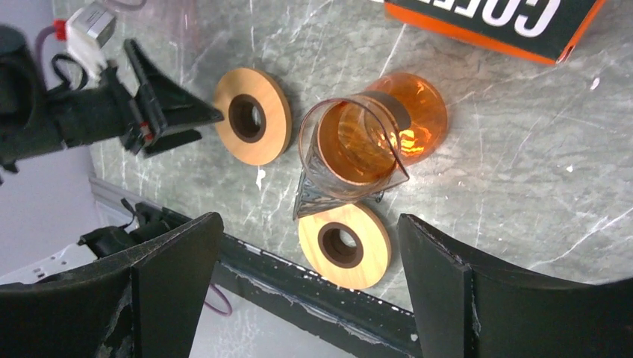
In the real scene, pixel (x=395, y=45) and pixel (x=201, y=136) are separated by 12.7 inches, point to point.
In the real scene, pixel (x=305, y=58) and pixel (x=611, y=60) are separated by 10.5 inches, point to point.
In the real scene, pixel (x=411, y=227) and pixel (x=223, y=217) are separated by 18.0 inches, point to point.
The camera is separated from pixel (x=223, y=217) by 21.1 inches.
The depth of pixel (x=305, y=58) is 14.2 inches.
